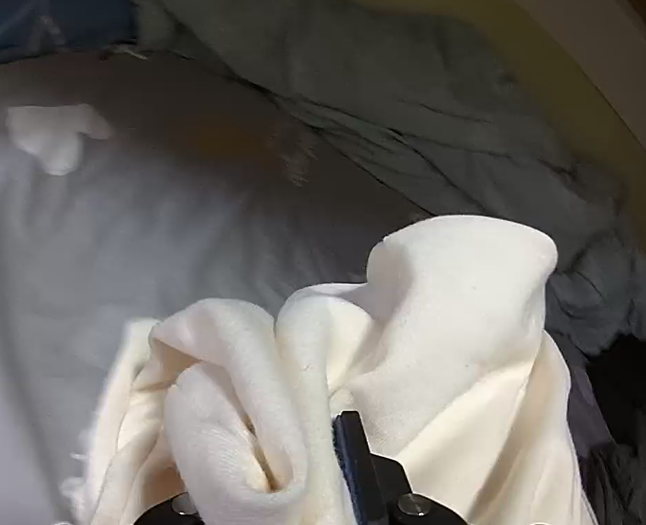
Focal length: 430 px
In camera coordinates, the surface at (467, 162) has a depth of 0.781 m.
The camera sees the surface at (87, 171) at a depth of 0.329 m.
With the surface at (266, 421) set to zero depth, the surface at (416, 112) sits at 0.661 m.
